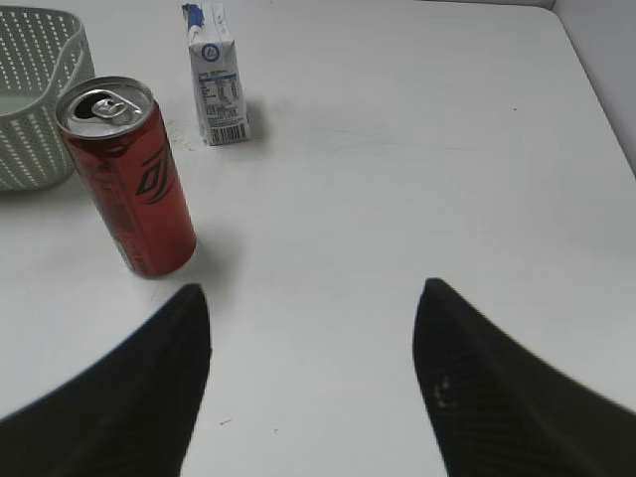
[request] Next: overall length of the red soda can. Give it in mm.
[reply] approx. 143 millimetres
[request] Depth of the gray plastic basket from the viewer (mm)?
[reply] approx. 454 millimetres
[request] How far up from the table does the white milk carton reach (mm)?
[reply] approx. 102 millimetres
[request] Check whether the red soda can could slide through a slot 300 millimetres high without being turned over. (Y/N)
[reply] Y
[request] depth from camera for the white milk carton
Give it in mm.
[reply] approx. 416 millimetres
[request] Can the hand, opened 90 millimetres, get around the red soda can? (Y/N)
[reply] Y
